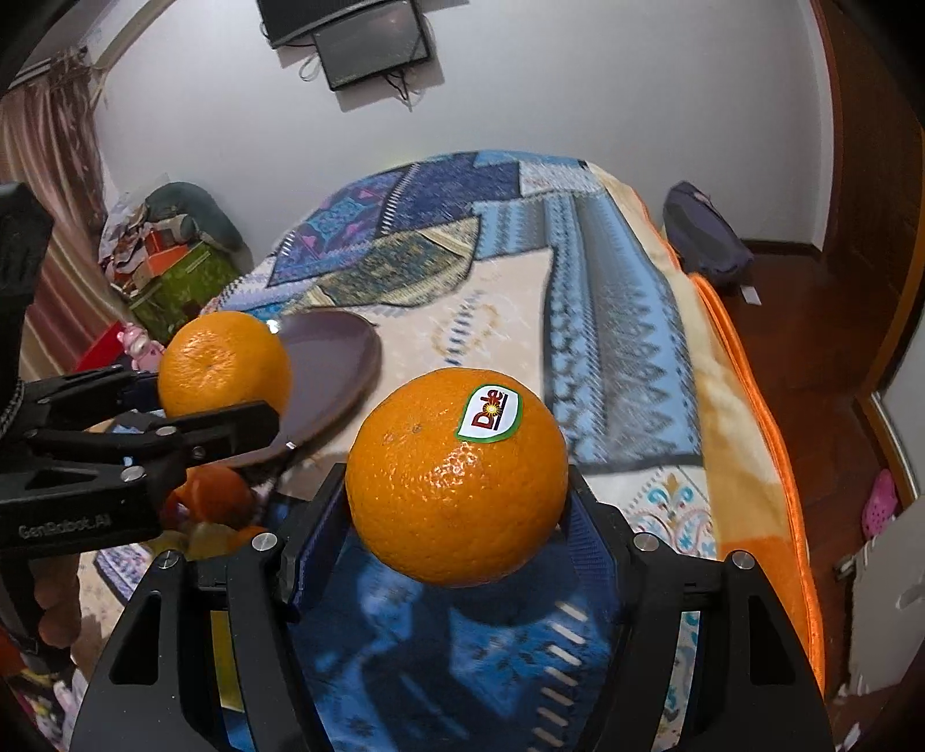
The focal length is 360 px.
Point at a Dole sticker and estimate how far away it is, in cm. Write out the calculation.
Pixel: (489, 415)
Edges: (466, 406), (518, 426)
Apparent size = √((518 − 466)² + (426 − 406)²) = 56 px
True size ≈ 1.4 cm
Depth = focal length × true size / apparent size = 360 × 1.4 / 56 = 9.0 cm
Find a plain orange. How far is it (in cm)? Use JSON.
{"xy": [224, 364], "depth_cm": 12.0}
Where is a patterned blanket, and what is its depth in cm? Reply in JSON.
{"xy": [607, 323], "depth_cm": 19.7}
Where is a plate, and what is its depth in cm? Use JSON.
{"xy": [332, 370], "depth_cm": 28.2}
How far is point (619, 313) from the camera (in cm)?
19.7
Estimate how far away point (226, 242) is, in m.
1.35
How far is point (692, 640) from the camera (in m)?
0.09
